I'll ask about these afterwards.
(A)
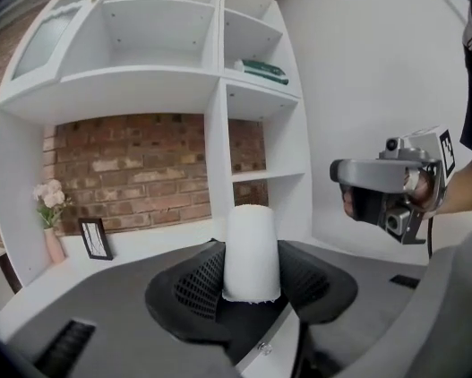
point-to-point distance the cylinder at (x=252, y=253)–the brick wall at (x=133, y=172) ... 594 mm
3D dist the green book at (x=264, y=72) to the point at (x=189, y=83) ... 235 mm
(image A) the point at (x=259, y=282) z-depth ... 80 mm
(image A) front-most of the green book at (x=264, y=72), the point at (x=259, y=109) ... The green book at (x=264, y=72)
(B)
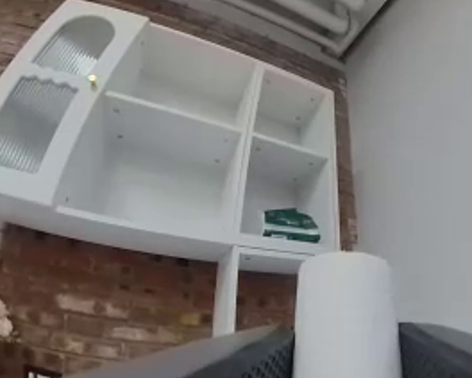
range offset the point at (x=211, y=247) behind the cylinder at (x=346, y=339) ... 627 mm
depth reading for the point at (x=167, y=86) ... 1097 mm
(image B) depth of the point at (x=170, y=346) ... 816 mm
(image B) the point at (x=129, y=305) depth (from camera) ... 842 mm
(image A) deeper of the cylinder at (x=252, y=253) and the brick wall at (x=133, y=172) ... The brick wall
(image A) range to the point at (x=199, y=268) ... 67 mm
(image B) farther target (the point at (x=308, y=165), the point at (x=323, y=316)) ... The point at (x=308, y=165)
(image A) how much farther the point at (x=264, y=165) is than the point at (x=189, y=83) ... 432 mm
